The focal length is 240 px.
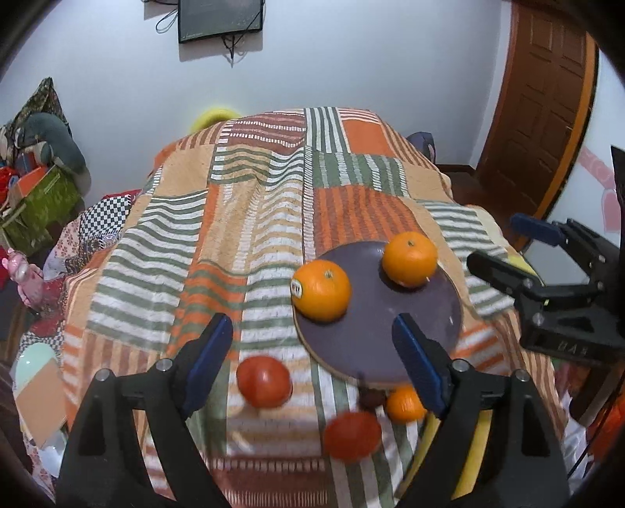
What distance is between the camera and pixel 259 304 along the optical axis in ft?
0.857

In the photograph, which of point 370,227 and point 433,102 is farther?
point 433,102

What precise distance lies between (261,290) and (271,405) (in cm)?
13.4

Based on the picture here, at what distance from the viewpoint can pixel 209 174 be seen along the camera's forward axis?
0.404m

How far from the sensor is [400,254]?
25.5 centimetres

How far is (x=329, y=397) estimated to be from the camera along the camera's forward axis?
7.44 inches

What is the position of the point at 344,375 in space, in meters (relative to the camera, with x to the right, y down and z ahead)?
(0.027, 0.110, 0.194)

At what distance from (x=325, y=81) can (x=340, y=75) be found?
98mm

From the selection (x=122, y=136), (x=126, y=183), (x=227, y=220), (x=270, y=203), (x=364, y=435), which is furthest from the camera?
(x=126, y=183)

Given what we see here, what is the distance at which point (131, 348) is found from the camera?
199mm

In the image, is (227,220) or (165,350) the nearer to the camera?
(165,350)

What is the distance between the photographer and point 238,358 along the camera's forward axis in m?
0.222

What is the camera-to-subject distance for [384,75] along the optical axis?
1097 mm

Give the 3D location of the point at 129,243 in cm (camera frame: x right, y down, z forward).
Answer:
(-26.1, -1.3, 26.7)

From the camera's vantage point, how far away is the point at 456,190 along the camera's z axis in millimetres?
1627

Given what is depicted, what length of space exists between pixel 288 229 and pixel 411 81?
1.496 meters

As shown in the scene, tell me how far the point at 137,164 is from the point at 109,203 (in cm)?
68.1
